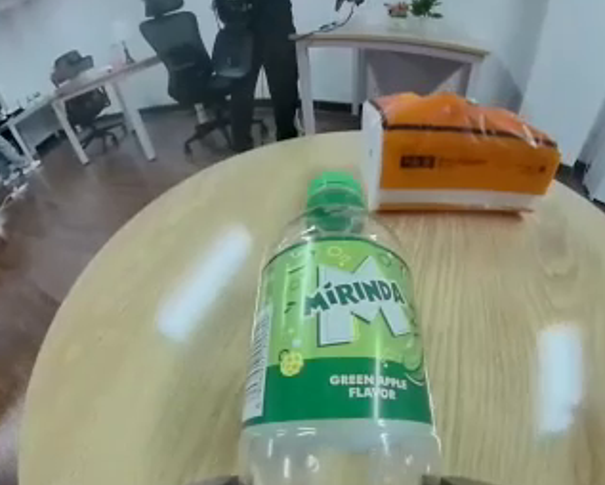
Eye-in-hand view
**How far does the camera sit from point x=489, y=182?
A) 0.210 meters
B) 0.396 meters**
A

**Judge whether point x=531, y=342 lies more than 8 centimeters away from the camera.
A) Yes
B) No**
A

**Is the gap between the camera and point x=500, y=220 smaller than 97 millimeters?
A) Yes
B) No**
B

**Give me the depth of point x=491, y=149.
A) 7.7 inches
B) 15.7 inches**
A

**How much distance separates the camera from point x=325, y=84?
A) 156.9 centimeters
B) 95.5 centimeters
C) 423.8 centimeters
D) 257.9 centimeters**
D

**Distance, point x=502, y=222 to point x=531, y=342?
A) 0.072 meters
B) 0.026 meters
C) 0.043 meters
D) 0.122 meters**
D

